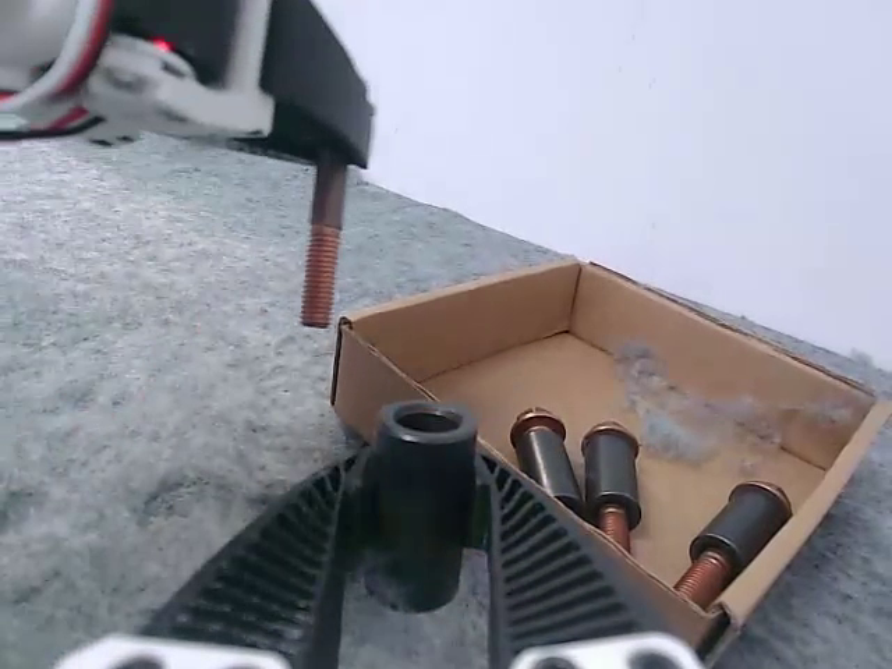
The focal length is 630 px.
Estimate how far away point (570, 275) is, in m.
0.311
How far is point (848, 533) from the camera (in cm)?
22.6
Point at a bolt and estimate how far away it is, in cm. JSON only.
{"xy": [608, 445], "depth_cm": 22.4}
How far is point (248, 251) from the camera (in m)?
0.337
